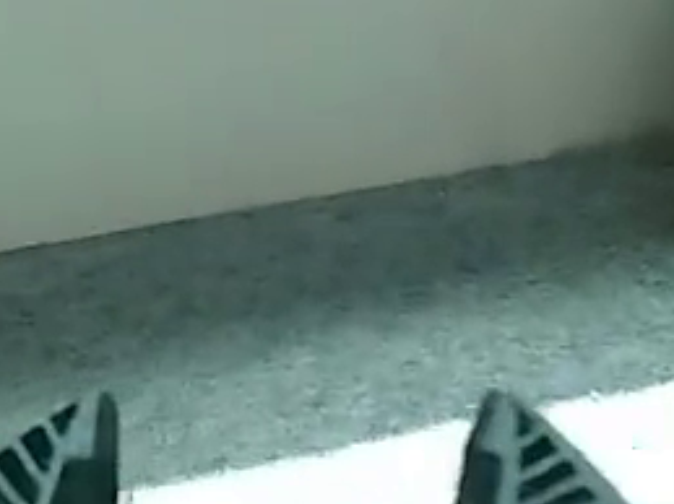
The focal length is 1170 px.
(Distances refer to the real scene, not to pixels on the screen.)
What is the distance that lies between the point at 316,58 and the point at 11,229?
15.3 centimetres

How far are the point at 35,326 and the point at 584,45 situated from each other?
0.274 meters

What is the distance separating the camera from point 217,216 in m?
0.525

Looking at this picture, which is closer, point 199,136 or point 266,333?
point 266,333

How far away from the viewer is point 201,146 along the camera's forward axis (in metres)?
0.509

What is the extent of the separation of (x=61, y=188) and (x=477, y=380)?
19.9 centimetres

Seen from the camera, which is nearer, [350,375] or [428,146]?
[350,375]

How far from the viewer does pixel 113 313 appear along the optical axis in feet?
1.515

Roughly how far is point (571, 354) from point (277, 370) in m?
0.104

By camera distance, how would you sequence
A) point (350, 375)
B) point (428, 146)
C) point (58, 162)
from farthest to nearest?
point (428, 146), point (58, 162), point (350, 375)

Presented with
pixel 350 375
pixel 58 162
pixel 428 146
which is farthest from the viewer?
pixel 428 146

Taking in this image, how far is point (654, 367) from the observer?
42.4 cm

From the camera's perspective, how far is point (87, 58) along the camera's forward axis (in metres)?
0.472

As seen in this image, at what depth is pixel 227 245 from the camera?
50.4 centimetres

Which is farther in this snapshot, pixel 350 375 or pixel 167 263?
pixel 167 263

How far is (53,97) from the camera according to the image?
476 mm

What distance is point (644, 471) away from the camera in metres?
0.379

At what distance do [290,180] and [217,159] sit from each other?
0.120 ft

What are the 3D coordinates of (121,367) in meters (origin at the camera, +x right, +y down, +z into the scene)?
(-0.080, 0.043, 0.431)

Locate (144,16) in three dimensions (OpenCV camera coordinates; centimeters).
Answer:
(-7.8, -9.6, 47.0)

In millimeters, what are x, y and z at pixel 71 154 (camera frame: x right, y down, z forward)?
(-113, -42, 491)

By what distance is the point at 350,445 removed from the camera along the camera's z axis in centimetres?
39.1

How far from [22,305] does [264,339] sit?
0.104m
